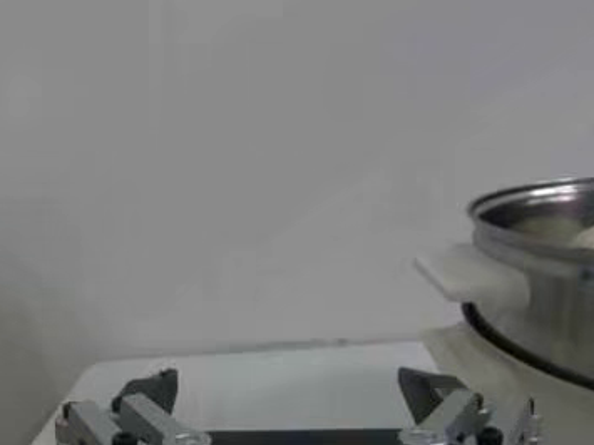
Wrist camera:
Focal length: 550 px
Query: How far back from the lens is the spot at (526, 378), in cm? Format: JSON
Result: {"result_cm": 30.9}
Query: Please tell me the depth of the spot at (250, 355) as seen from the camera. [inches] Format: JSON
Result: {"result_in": 26.7}
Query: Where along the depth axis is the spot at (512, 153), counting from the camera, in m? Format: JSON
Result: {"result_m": 0.666}
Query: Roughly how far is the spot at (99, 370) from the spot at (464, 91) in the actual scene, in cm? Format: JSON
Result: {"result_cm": 55.0}
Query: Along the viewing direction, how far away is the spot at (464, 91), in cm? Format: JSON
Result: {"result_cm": 64.9}
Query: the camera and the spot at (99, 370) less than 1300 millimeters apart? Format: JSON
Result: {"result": true}
